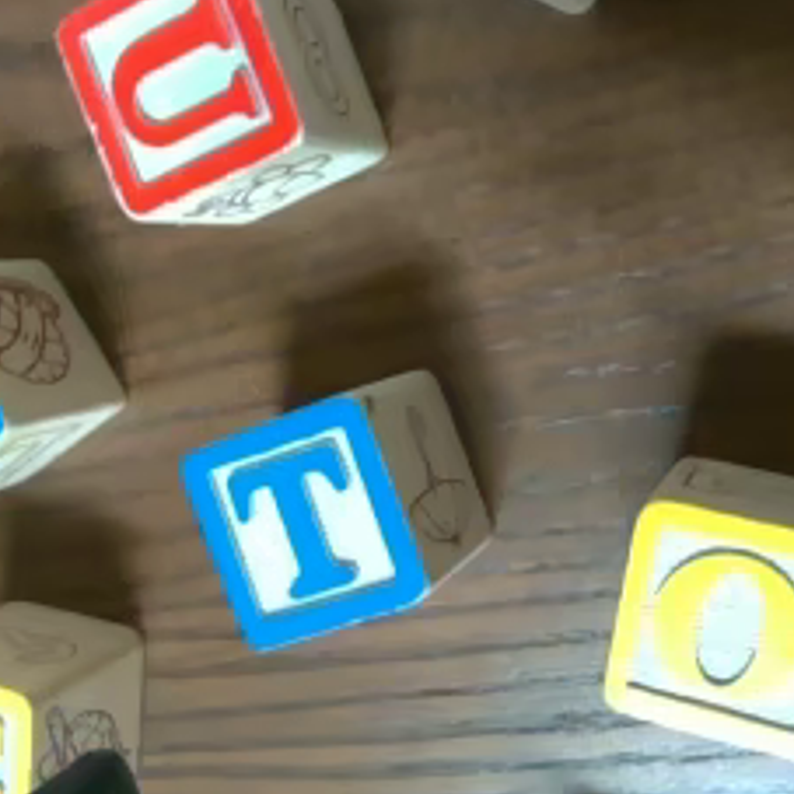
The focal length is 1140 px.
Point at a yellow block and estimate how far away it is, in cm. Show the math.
Location: (722, 561)
Edges: (707, 737), (761, 524)
Span in the image = sqrt((761 - 707)^2 + (737 - 524)^2) = 220 px
Real span: about 2.9 cm
Depth = focal length * real span / span in the image = 1140 * 2.9 / 220 = 15.0 cm
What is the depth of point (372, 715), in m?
0.192
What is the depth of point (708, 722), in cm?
14.6
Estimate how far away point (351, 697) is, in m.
0.193
